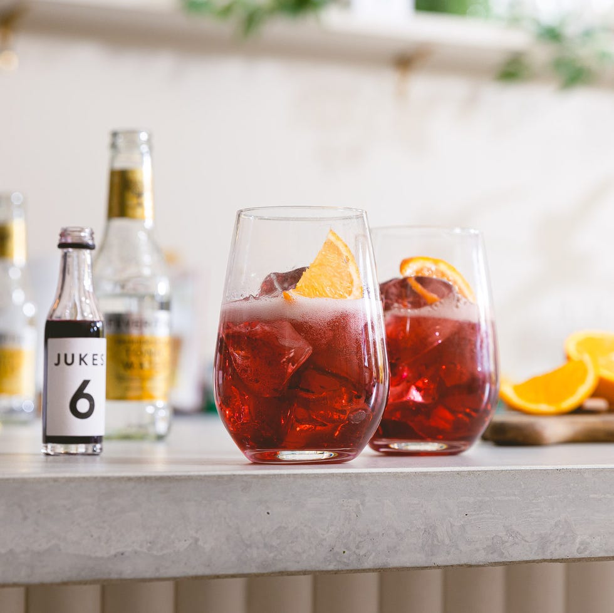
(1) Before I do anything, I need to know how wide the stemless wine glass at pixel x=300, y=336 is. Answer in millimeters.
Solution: 75 millimeters.
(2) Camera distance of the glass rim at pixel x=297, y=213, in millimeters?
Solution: 629 millimeters.
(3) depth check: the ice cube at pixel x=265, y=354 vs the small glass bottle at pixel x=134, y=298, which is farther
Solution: The small glass bottle.
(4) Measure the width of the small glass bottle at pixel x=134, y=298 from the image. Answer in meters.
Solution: 0.044 meters.
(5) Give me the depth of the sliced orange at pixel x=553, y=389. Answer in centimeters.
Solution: 89.9 centimeters.
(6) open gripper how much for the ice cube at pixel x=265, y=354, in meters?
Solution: 0.037 meters.
